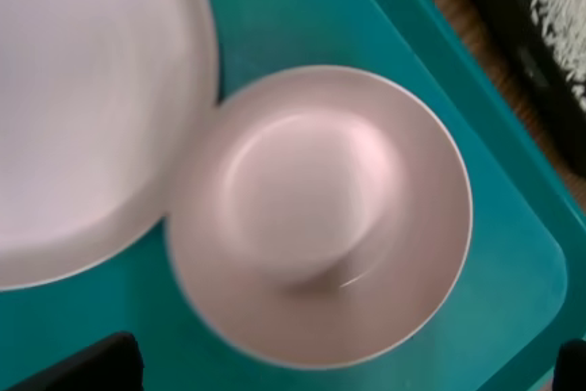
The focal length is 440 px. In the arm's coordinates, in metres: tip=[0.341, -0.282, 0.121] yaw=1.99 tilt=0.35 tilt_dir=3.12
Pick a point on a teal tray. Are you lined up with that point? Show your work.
Teal tray: pixel (326, 10)
Where the gripper would land: (310, 237)
Offset right in the image ≈ 0.007 m
Offset up in the image ≈ 0.107 m
Image right, in the arm's axes = (cos(yaw), sin(yaw)) = (cos(1.99), sin(1.99)) = (-0.407, 0.913)
Image up, in the arm's axes = (-sin(yaw), cos(yaw)) = (-0.913, -0.407)
Move = offset right · image right + offset up · image up = 0.007 · (-0.407, 0.913) + 0.107 · (-0.913, -0.407) = (-0.101, -0.037) m
Target = tip + move = (0.341, -0.282) + (-0.101, -0.037) = (0.240, -0.319) m
Length of the move = √((-0.101)² + (-0.037)²) = 0.108 m
Lined up (within 0.02 m)? 0.108 ≥ 0.02, so no
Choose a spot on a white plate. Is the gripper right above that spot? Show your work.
White plate: pixel (68, 73)
Where the gripper would land: (310, 237)
Offset right in the image ≈ -0.104 m
Offset up in the image ≈ 0.074 m
Image right, in the arm's axes = (cos(yaw), sin(yaw)) = (cos(1.99), sin(1.99)) = (-0.407, 0.913)
Image up, in the arm's axes = (-sin(yaw), cos(yaw)) = (-0.913, -0.407)
Move = offset right · image right + offset up · image up = -0.104 · (-0.407, 0.913) + 0.074 · (-0.913, -0.407) = (-0.025, -0.125) m
Target = tip + move = (0.341, -0.282) + (-0.025, -0.125) = (0.316, -0.407) m
Length of the move = √((-0.025)² + (-0.125)²) = 0.127 m
Lined up (within 0.02 m)? 0.127 ≥ 0.02, so no
